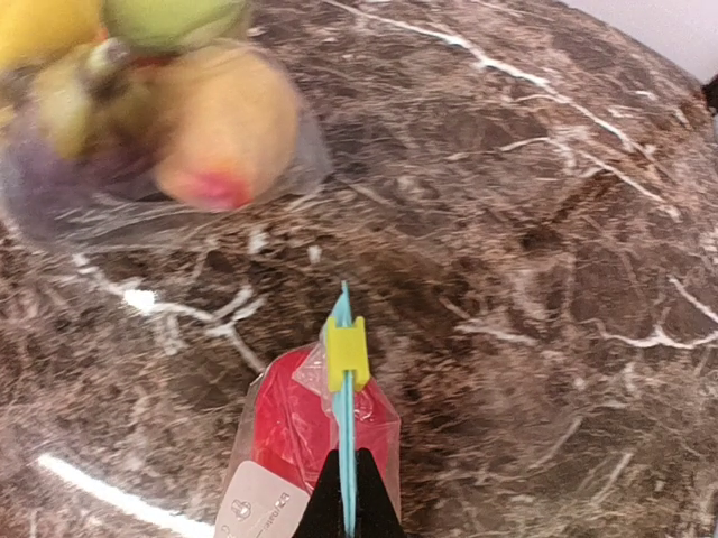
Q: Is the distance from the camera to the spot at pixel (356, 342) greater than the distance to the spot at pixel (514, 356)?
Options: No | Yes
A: No
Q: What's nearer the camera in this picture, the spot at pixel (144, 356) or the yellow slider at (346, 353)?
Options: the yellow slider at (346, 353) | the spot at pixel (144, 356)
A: the yellow slider at (346, 353)
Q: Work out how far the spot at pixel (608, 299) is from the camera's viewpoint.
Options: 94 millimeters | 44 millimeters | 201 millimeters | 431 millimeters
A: 201 millimeters
